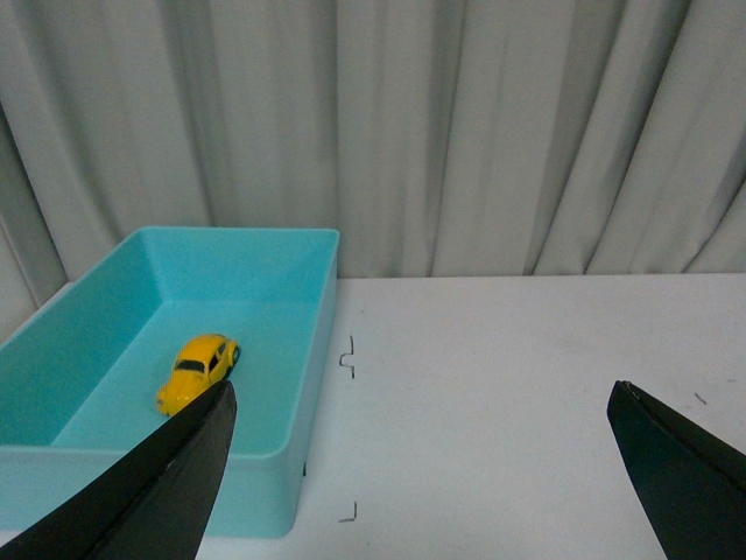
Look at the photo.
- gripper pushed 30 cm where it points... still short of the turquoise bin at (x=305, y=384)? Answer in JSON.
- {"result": false}
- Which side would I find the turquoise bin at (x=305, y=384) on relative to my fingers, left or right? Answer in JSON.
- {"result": "left"}
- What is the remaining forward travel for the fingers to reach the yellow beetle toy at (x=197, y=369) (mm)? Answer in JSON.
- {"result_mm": 244}
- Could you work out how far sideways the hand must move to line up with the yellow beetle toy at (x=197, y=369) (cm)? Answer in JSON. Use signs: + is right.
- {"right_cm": -16.4}
